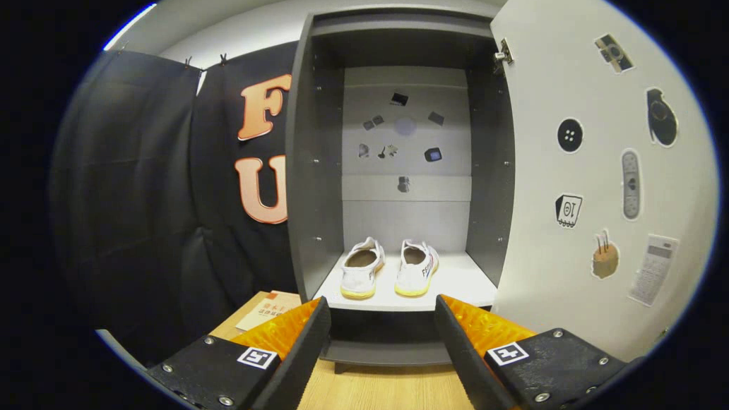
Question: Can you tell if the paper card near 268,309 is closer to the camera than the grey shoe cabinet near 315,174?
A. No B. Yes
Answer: A

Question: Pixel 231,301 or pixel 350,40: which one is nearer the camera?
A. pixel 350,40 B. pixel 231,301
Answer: A

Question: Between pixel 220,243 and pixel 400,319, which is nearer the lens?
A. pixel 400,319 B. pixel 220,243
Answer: A

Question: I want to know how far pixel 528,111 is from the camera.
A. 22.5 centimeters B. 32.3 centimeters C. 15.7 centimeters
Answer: A

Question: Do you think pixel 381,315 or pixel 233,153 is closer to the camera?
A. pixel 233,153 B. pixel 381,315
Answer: B

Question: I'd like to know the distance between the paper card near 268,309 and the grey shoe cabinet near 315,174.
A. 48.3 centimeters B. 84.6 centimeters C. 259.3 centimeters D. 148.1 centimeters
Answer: A

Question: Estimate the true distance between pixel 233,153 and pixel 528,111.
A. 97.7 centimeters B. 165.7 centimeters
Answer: A

